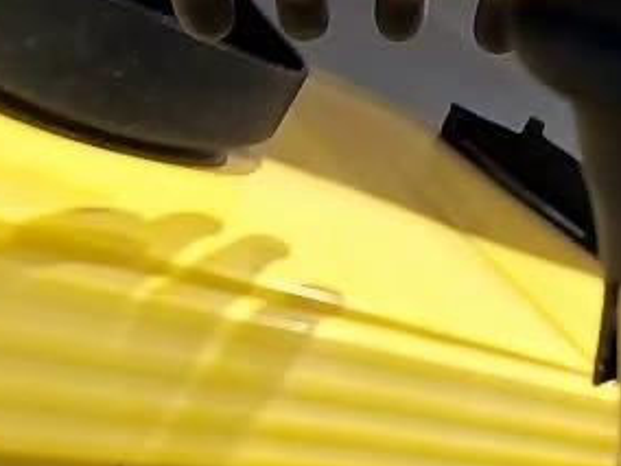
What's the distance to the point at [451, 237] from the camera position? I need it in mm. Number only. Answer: 303
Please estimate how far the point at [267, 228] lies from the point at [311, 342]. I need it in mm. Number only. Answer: 44
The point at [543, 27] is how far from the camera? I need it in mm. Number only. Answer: 59
